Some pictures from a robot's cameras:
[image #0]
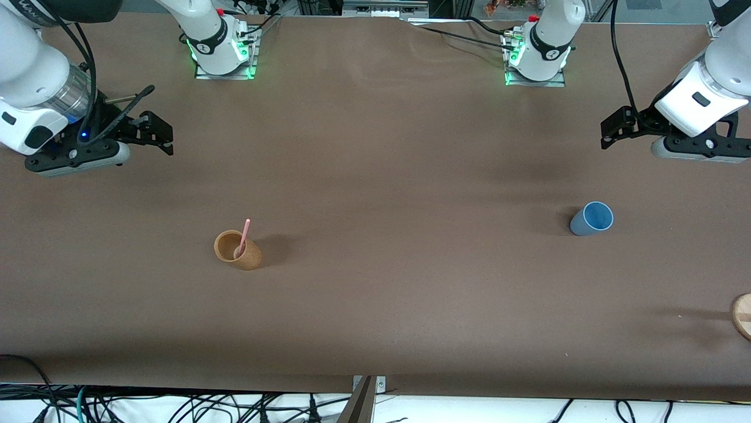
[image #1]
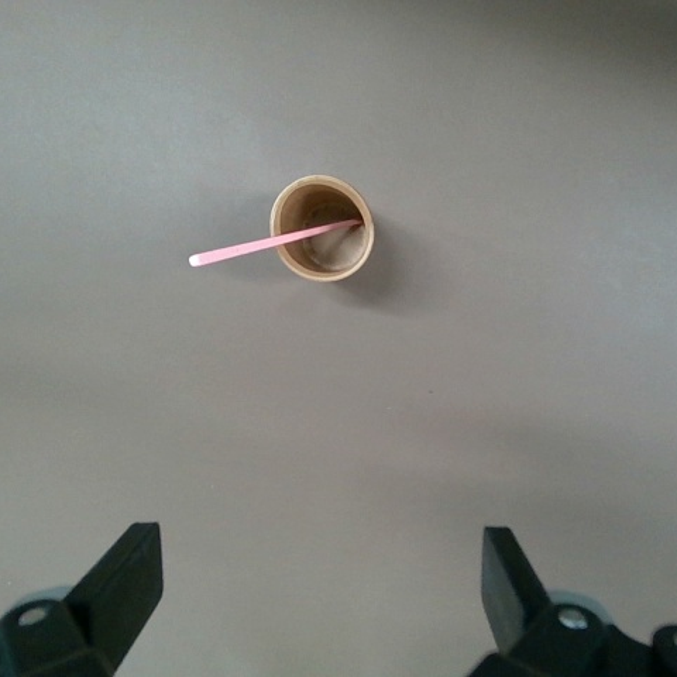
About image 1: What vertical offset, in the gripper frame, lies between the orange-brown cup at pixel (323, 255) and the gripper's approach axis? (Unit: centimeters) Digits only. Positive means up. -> 9.9
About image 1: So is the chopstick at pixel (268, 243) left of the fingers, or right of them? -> left
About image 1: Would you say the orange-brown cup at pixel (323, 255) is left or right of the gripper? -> left
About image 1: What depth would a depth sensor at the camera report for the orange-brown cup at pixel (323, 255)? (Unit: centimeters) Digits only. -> 54.8
